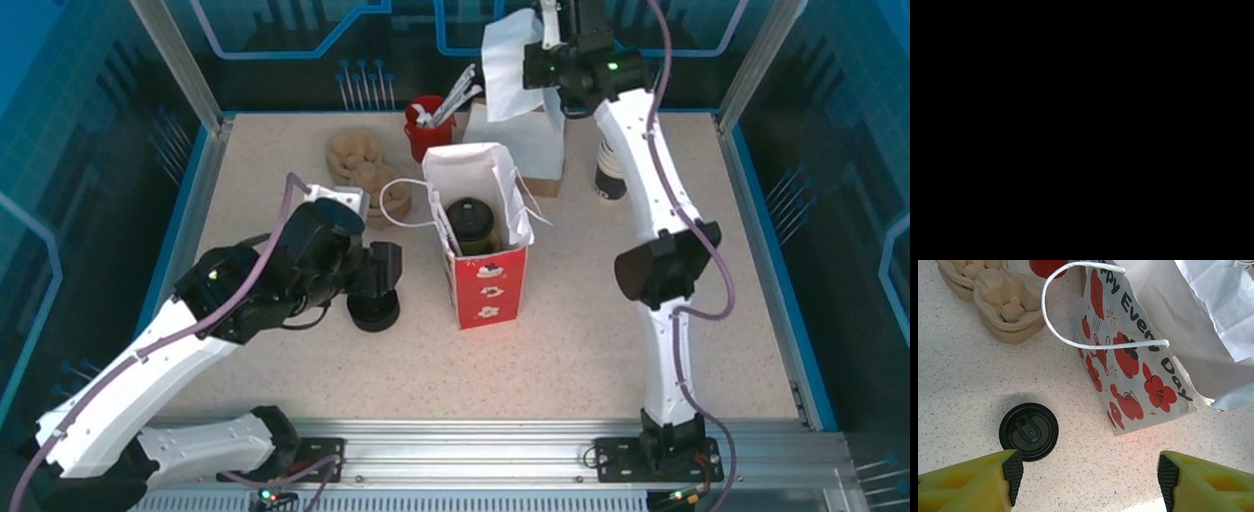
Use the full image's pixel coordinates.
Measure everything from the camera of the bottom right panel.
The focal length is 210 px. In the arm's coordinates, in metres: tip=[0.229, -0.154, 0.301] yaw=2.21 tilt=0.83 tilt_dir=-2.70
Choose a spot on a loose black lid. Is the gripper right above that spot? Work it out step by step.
Loose black lid: pixel (1028, 431)
Spot straight below the gripper: (1053, 457)
Error right in the image ≈ -0.044 m
Error up in the image ≈ 0.039 m
Image right, in the arm's axes = (cos(yaw), sin(yaw)) = (cos(2.21), sin(2.21)) = (-0.597, 0.803)
Image up, in the arm's axes = (-sin(yaw), cos(yaw)) = (-0.803, -0.597)
Move = error right × image right + error up × image up = -0.044 × (-0.597, 0.803) + 0.039 × (-0.803, -0.597) = (-0.005, -0.059) m
New position = tip + move = (0.229, -0.154) + (-0.005, -0.059) = (0.224, -0.213) m
Length of the move = √((-0.005)² + (-0.059)²) = 0.059 m
Lined up (within 0.02 m)? 0.059 ≥ 0.02, so no
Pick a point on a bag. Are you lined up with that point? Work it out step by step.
Bag: pixel (1138, 360)
Spot straight below the gripper: (1053, 457)
Error right in the image ≈ 0.071 m
Error up in the image ≈ 0.098 m
Image right, in the arm's axes = (cos(yaw), sin(yaw)) = (cos(2.21), sin(2.21)) = (-0.597, 0.803)
Image up, in the arm's axes = (-sin(yaw), cos(yaw)) = (-0.803, -0.597)
Move = error right × image right + error up × image up = 0.071 × (-0.597, 0.803) + 0.098 × (-0.803, -0.597) = (-0.121, -0.001) m
New position = tip + move = (0.229, -0.154) + (-0.121, -0.001) = (0.108, -0.155) m
Length of the move = √((-0.121)² + (-0.001)²) = 0.121 m
Lined up (within 0.02 m)? 0.121 ≥ 0.02, so no
